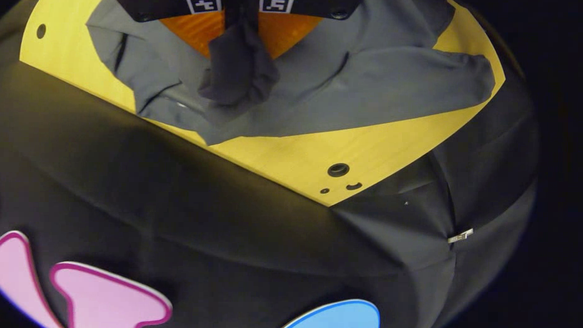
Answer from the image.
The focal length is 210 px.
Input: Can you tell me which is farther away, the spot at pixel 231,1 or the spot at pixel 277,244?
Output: The spot at pixel 277,244
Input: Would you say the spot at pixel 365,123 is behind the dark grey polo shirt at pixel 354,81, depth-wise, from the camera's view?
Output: Yep
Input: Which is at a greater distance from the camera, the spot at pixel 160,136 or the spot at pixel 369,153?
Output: The spot at pixel 369,153
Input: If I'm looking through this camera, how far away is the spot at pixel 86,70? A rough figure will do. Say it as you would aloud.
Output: Twenty centimetres
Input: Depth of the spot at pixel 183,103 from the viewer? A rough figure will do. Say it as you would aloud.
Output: Thirty centimetres
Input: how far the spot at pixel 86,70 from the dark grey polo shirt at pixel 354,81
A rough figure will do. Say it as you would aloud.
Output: Fifty-three centimetres
